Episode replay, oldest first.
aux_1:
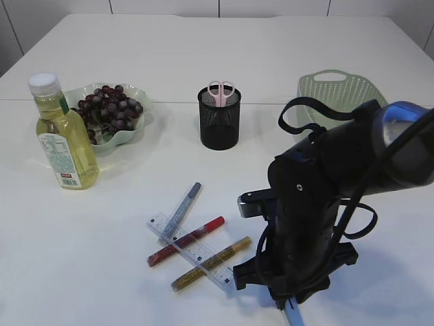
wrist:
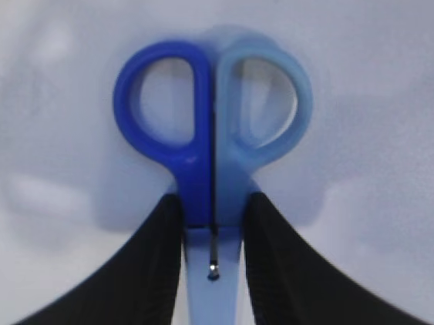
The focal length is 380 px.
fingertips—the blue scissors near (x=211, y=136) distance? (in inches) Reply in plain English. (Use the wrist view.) The blue scissors near (x=211, y=136) is located 1.1 in from the end effector's fingertips.
